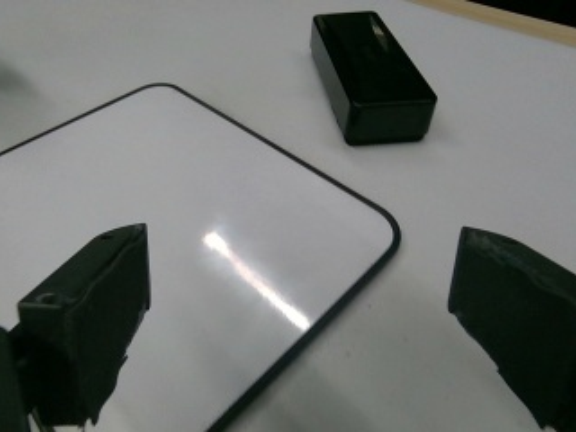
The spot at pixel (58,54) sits 31 cm from the camera.
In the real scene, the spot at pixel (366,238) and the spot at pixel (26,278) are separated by 15 cm, point to point.
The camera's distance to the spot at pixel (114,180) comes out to 21 cm.
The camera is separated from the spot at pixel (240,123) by 25 cm.
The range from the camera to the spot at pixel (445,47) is 31 cm.
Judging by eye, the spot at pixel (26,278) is 16 cm from the camera.
